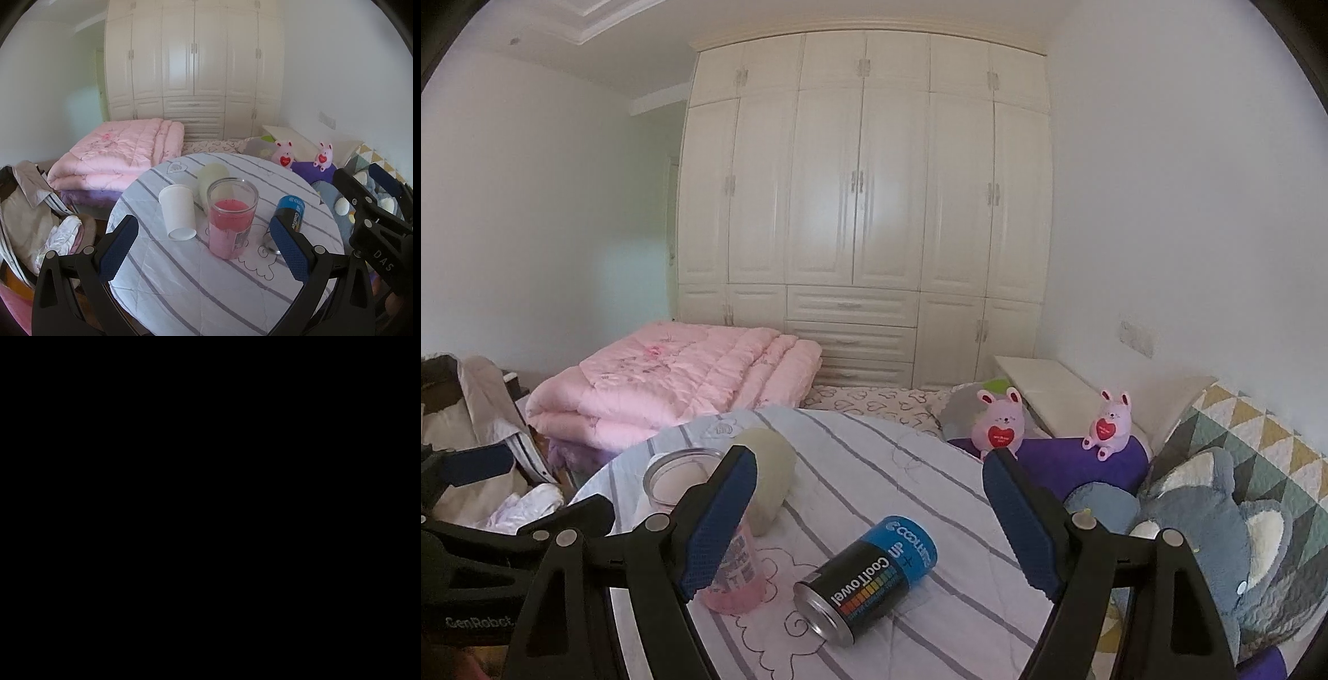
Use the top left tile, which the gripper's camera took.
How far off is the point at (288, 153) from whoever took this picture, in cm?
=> Close to 69.4 centimeters.
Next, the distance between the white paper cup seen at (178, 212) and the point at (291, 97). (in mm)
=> About 1991 millimeters, straight-line.
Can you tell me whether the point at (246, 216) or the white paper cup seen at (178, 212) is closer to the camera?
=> The point at (246, 216) is nearer the lens.
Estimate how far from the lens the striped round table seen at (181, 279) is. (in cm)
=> About 20.9 centimeters.
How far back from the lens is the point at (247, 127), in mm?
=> I'd say 2058 millimeters.
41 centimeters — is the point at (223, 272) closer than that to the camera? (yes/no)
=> Yes
